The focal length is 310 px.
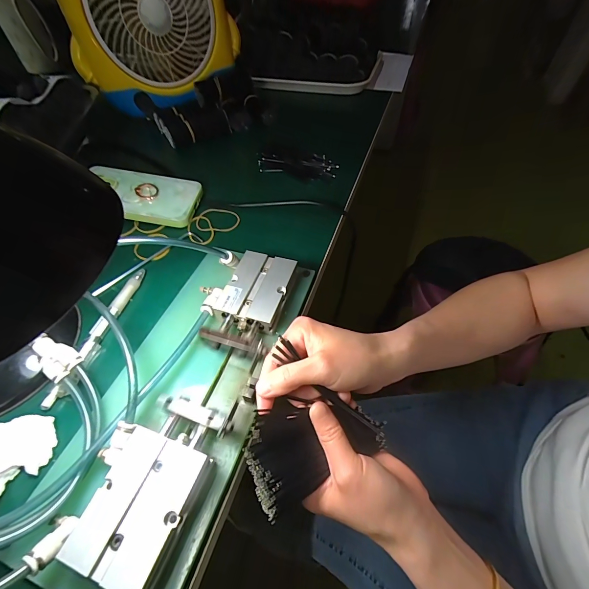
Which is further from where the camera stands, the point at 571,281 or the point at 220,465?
the point at 571,281

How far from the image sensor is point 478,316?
0.295 m

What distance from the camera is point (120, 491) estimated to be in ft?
0.626

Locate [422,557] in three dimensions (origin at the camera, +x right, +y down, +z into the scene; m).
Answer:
(0.083, 0.169, 0.199)

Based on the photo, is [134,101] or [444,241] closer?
[134,101]

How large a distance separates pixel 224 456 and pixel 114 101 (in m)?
0.600

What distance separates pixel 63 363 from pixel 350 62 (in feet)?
2.124

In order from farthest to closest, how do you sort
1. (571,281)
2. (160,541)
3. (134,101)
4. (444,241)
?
(444,241) → (134,101) → (571,281) → (160,541)

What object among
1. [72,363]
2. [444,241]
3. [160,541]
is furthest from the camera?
[444,241]

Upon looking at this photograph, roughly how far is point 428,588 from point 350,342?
160mm

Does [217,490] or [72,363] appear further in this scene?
[72,363]

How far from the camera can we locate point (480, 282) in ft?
1.077

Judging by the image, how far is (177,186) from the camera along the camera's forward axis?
1.306 feet

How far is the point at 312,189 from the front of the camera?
0.425m

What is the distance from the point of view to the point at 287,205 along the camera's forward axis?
1.263 feet

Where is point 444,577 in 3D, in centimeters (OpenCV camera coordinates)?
(9.6, 18.2, 19.8)

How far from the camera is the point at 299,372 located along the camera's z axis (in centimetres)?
21.6

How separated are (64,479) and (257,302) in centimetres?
17.5

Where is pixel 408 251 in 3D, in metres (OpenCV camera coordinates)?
(0.300, -0.114, 0.813)

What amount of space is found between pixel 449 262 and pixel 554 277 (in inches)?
16.26

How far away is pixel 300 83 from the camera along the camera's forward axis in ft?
2.009

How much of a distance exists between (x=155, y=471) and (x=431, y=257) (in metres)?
0.672

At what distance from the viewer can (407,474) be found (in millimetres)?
234
